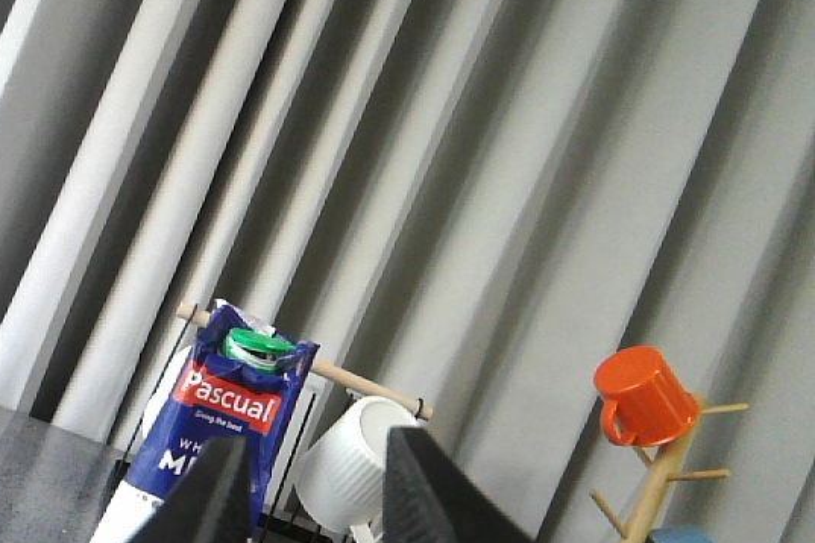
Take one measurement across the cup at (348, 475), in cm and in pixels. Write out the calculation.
Physical size ≈ 11.9 cm
Edges: (333, 529), (371, 396)
Size in pixels = sqrt((371 - 333)^2 + (529 - 396)^2) = 138 px
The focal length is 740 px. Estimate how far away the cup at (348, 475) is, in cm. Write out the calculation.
Depth = focal length * physical size / size in pixels = 740 * 11.9 / 138 = 63.8 cm
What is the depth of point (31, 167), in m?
0.757
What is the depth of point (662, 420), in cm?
69.1
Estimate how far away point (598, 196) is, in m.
0.858
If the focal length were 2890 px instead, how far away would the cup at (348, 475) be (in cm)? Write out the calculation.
Depth = focal length * physical size / size in pixels = 2890 * 11.9 / 138 = 249.2 cm
